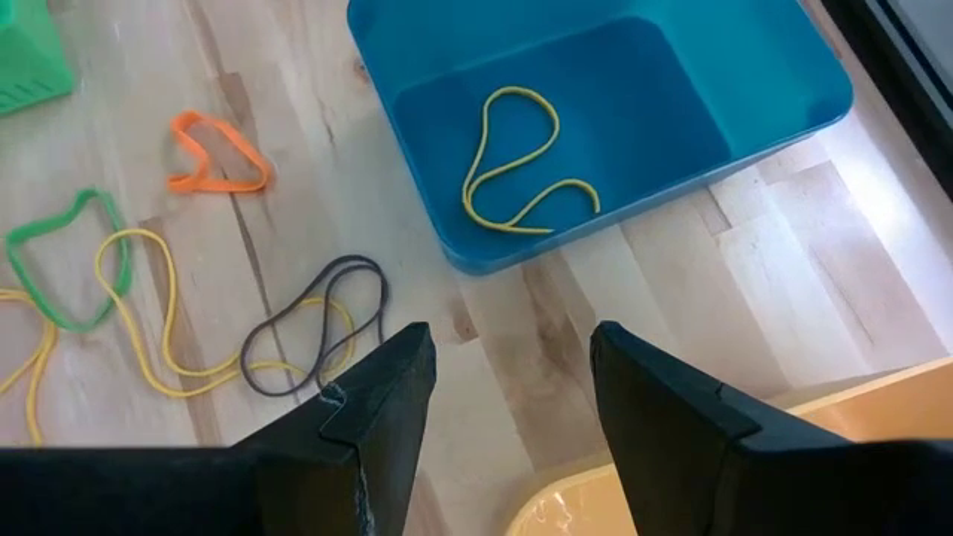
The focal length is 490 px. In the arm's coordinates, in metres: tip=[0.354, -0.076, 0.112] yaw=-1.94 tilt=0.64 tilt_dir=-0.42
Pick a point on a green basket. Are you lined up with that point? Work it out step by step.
Green basket: pixel (34, 72)
Going straight down, the gripper lands at: (487, 377)
Error right in the picture: about -0.210 m
Error up in the picture: about 0.132 m
Picture right, in the arm's axes = (cos(yaw), sin(yaw)) = (cos(-1.94), sin(-1.94)) = (-0.361, -0.933)
Picture up, in the arm's axes = (-sin(yaw), cos(yaw)) = (0.933, -0.361)
Move = error right * picture right + error up * picture up = -0.210 * (-0.361, -0.933) + 0.132 * (0.933, -0.361) = (0.199, 0.148) m
Target = tip + move = (0.354, -0.076) + (0.199, 0.148) = (0.553, 0.072) m
Distance to move = sqrt(0.199^2 + 0.148^2) = 0.248 m
Lined up (within 0.02 m)? 0.248 >= 0.02, so no
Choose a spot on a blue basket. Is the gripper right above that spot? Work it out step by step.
Blue basket: pixel (687, 84)
Going straight down, the gripper lands at: (487, 377)
Error right in the picture: about 0.111 m
Error up in the picture: about 0.159 m
Picture right, in the arm's axes = (cos(yaw), sin(yaw)) = (cos(-1.94), sin(-1.94)) = (-0.361, -0.933)
Picture up, in the arm's axes = (-sin(yaw), cos(yaw)) = (0.933, -0.361)
Move = error right * picture right + error up * picture up = 0.111 * (-0.361, -0.933) + 0.159 * (0.933, -0.361) = (0.108, -0.161) m
Target = tip + move = (0.354, -0.076) + (0.108, -0.161) = (0.462, -0.237) m
Distance to move = sqrt(0.108^2 + (-0.161)^2) = 0.194 m
Lined up (within 0.02 m)? 0.194 >= 0.02, so no
